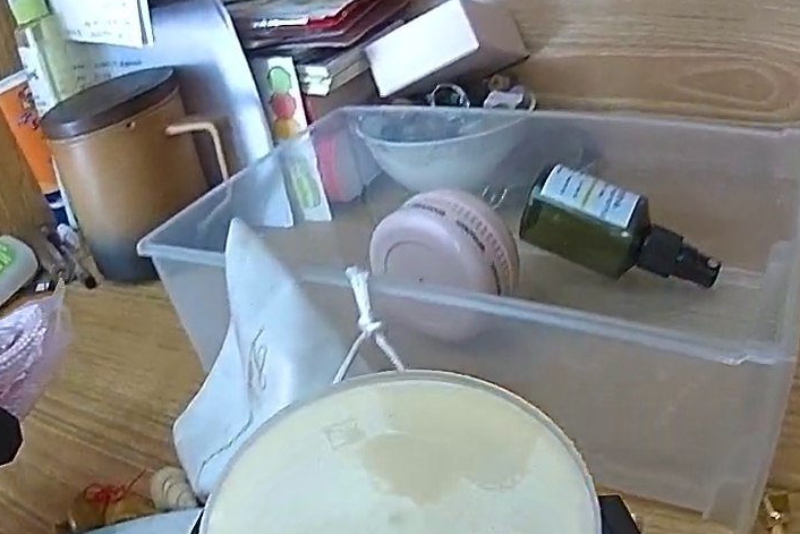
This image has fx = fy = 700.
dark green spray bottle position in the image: (605,226)
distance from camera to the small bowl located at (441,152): 37.1 centimeters
